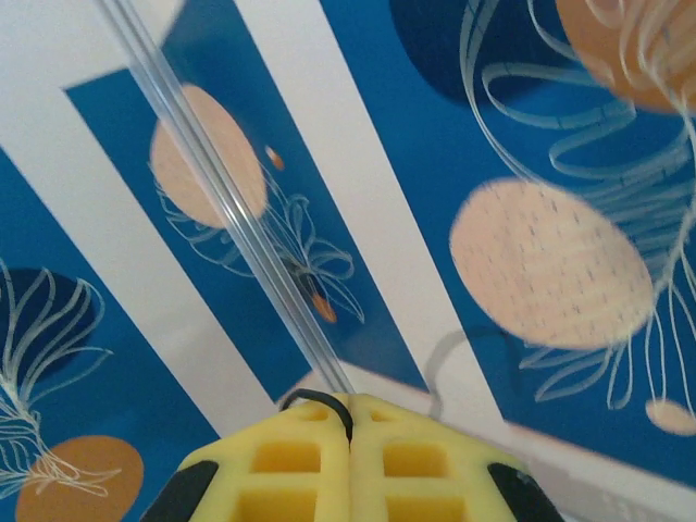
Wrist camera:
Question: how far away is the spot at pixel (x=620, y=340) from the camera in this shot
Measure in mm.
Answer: Around 338 millimetres.

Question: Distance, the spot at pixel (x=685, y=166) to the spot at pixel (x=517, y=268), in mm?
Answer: Around 151 millimetres.

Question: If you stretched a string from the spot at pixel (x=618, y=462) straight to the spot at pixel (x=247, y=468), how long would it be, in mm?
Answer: Around 485 millimetres.

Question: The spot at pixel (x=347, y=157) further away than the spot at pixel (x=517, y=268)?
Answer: Yes.

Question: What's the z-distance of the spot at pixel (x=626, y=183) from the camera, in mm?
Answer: Around 269 millimetres.

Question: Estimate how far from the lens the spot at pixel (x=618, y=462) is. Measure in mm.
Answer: Around 419 millimetres.

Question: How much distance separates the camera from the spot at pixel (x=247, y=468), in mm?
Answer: Around 63 millimetres.

